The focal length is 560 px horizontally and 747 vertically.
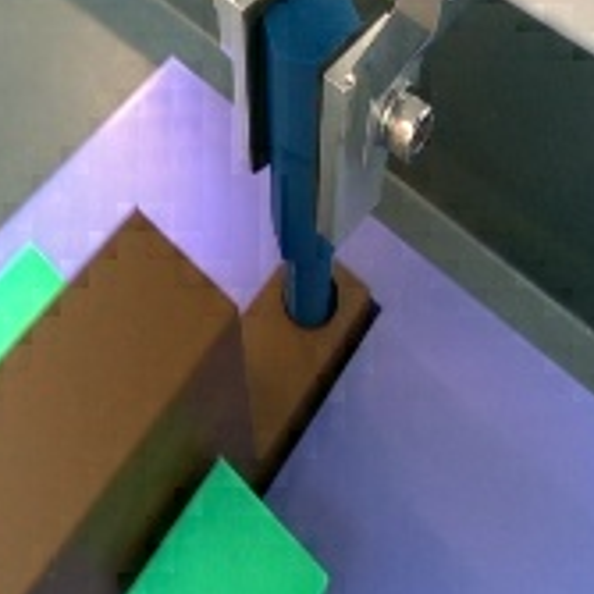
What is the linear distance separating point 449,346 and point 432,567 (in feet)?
0.18

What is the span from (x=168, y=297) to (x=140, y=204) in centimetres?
11.9

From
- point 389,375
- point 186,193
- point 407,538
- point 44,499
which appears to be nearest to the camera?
point 44,499

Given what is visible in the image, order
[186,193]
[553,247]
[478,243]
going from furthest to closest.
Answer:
[478,243]
[553,247]
[186,193]

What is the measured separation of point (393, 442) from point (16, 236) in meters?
0.15

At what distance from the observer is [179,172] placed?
0.735 ft

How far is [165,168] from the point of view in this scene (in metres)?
0.23

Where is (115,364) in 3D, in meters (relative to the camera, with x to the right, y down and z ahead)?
(-0.034, 0.009, 0.103)

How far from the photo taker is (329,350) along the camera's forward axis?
0.598 ft

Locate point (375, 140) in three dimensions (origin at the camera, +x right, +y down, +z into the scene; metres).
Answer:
(0.017, -0.025, 0.120)

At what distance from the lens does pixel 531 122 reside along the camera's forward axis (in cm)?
23.9

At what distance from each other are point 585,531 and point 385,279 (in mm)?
86

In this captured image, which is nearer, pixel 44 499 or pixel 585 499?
pixel 44 499

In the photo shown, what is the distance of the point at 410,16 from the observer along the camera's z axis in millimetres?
106

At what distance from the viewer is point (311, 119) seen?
0.13 metres

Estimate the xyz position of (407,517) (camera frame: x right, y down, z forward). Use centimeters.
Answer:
(3.3, 5.0, 17.0)

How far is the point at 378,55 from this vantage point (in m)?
0.11

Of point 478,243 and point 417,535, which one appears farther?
point 478,243

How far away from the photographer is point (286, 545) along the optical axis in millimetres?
113

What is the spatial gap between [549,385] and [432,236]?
10.1 cm

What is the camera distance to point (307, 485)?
0.569 feet

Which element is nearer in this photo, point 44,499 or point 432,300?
point 44,499
